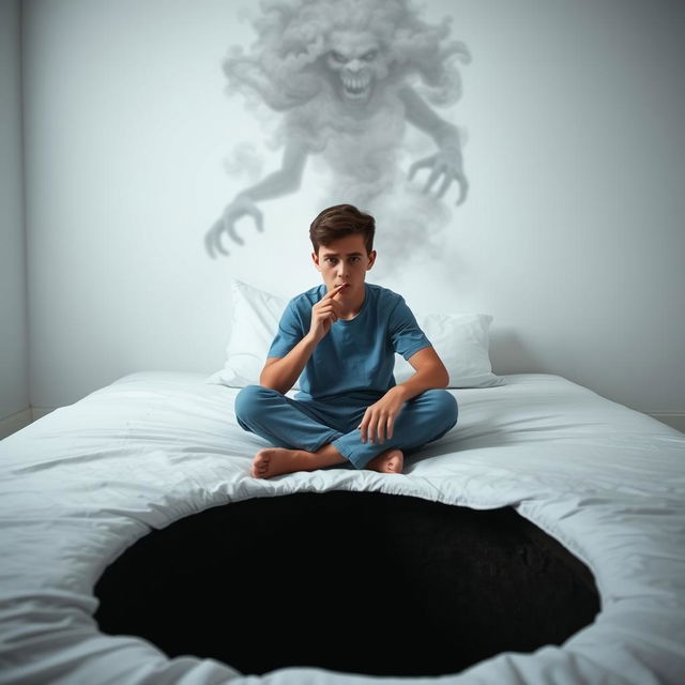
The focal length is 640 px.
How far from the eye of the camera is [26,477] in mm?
1314

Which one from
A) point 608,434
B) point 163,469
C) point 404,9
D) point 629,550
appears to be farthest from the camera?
point 404,9

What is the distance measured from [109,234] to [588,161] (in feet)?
6.80

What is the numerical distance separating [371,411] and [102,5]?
88.1 inches

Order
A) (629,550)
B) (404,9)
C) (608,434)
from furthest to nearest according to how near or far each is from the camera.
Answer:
(404,9), (608,434), (629,550)

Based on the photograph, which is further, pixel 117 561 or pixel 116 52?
pixel 116 52

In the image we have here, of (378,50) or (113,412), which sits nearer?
(113,412)

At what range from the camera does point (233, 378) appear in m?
2.37

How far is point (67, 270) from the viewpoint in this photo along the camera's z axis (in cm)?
278

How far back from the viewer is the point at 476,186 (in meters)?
2.74

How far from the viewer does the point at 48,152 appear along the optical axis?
2.73 metres

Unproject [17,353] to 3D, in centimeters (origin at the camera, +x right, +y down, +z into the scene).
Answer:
(-139, 5, 276)

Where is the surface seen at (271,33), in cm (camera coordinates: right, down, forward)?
(-29, -128, 266)

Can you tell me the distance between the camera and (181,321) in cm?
281

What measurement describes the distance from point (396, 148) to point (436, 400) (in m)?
1.49

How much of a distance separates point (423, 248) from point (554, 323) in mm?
670

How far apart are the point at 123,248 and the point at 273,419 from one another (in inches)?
61.7

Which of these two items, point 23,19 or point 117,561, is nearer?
point 117,561

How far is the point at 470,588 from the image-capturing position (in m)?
1.14

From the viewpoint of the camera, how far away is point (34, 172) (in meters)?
2.74

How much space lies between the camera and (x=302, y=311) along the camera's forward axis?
1806mm

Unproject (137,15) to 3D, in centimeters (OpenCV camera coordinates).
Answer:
(-85, -136, 268)

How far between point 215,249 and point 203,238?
0.07 meters
